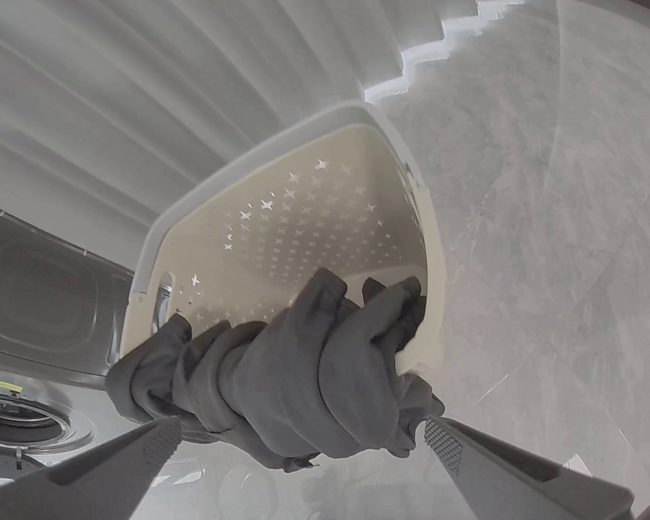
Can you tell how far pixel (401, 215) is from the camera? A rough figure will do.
approximately 37 cm
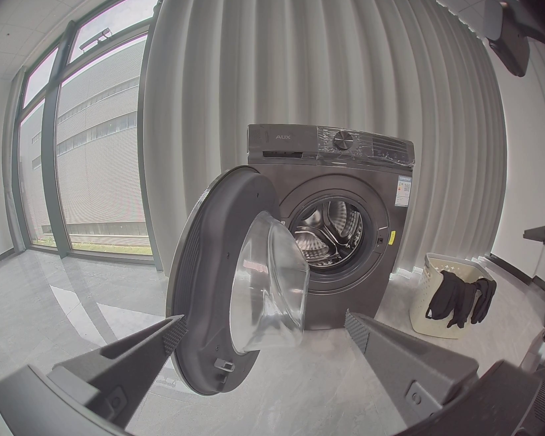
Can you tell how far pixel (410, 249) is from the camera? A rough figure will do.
approximately 112 cm
